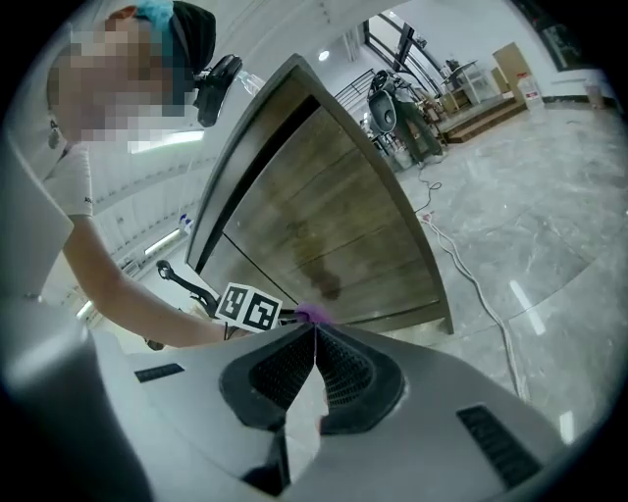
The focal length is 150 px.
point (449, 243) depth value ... 0.577 meters.
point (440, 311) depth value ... 0.292 meters.
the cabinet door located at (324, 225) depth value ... 0.263 meters.
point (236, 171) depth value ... 0.242 meters.
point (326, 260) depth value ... 0.306 meters.
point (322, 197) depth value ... 0.235 meters.
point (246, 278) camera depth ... 0.441 meters.
